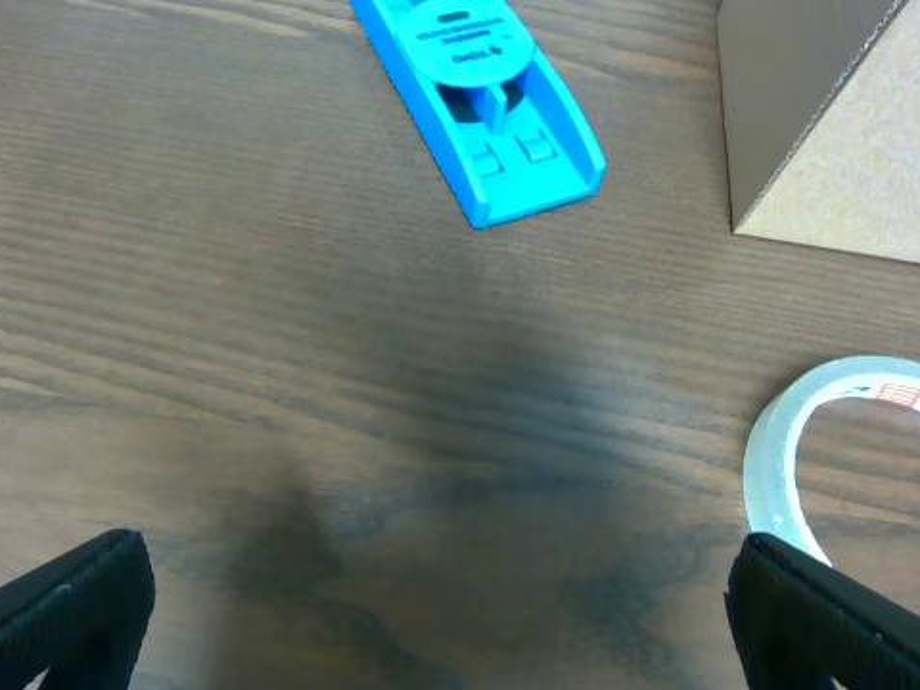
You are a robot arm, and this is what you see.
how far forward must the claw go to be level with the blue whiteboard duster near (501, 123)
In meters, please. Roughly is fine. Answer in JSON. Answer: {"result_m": 0.18}
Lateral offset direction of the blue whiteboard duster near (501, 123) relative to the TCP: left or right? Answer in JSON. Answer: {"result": "right"}
